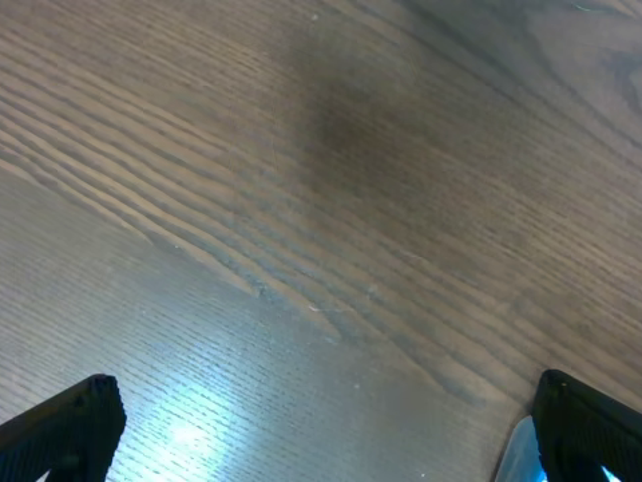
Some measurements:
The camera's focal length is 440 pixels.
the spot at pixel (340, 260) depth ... 28.8cm
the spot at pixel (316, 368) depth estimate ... 28.4cm
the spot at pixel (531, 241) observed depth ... 29.5cm
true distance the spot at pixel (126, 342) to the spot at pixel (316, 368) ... 12.4cm
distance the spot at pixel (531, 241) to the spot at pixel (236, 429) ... 23.3cm
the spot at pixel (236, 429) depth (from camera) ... 27.9cm
